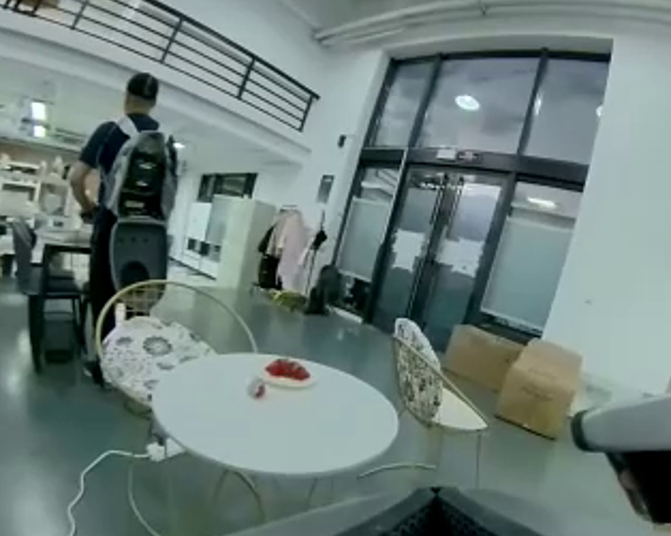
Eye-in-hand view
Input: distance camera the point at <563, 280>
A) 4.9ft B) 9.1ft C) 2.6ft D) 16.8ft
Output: B)
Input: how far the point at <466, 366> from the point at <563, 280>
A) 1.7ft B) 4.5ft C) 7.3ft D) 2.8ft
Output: B)
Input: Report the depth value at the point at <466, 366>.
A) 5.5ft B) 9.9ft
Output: B)
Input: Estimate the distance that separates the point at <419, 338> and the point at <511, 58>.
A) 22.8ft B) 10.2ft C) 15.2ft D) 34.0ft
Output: C)
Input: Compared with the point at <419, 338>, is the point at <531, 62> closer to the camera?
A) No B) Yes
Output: A)
